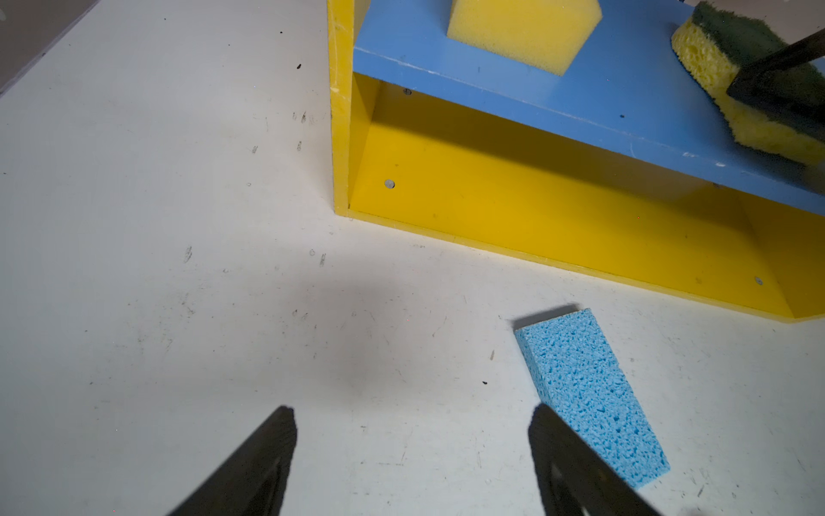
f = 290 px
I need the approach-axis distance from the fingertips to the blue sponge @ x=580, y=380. 3.9 inches
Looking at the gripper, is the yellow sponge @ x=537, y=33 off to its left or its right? right
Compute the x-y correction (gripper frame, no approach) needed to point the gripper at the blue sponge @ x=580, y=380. right by 5.3 inches, down by 4.0 inches
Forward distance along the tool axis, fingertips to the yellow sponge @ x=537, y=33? 4.8 inches
